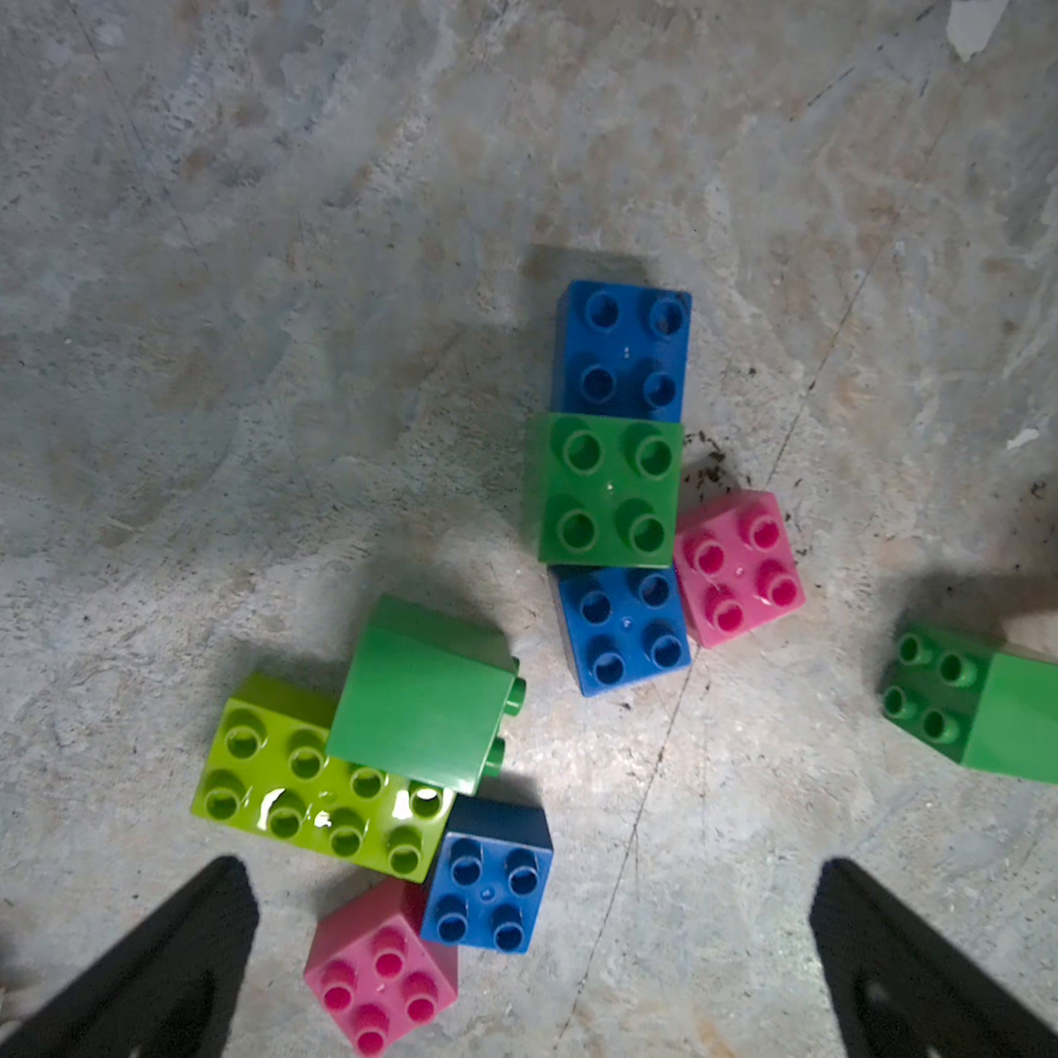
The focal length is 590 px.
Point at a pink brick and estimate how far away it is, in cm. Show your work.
Location: (381, 979)
Edges: (322, 1005), (423, 940)
Span in pixels = sqrt((423 - 322)^2 + (1005 - 940)^2) = 120 px
Real span: about 3.1 cm
Distance = focal length * real span / span in pixels = 590 * 3.1 / 120 = 15.2 cm
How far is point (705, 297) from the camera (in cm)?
17.2
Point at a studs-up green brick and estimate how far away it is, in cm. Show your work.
Location: (998, 707)
Edges: (971, 767), (1007, 645)
Span in pixels = sqrt((1007 - 971)^2 + (767 - 645)^2) = 127 px
Real span: about 3.4 cm
Distance = focal length * real span / span in pixels = 590 * 3.4 / 127 = 15.8 cm
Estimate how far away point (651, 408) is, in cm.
15.2
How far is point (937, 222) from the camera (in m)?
0.178
